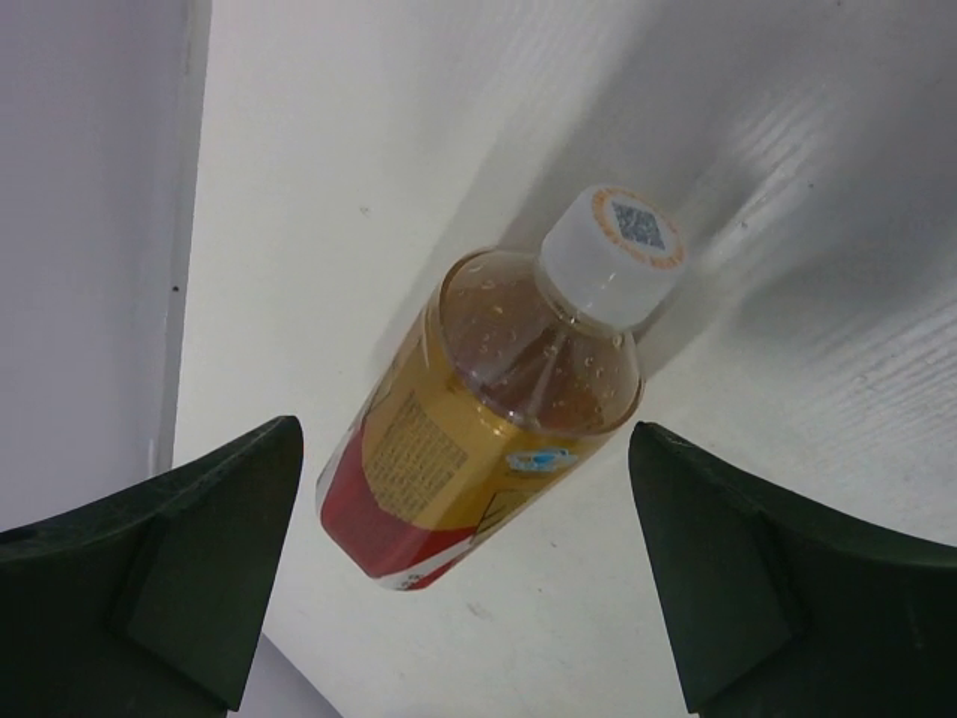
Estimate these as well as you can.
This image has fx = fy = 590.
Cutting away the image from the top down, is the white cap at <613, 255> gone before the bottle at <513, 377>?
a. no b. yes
b

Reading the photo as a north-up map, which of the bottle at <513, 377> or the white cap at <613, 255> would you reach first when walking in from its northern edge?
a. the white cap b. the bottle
a

